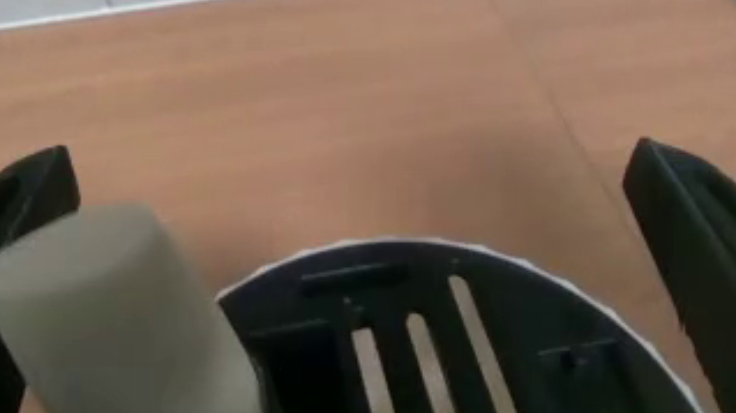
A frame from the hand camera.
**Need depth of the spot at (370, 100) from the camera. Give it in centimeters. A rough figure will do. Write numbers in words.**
Fifty-six centimetres.

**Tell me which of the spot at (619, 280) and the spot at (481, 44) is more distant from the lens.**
The spot at (481, 44).

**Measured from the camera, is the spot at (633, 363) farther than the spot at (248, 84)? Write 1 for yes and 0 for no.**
0

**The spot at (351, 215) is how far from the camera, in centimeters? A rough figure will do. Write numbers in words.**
Forty-nine centimetres.

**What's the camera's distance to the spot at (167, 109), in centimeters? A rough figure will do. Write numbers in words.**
Fifty-four centimetres.

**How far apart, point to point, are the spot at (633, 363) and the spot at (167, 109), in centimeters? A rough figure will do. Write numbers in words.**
Forty-three centimetres.

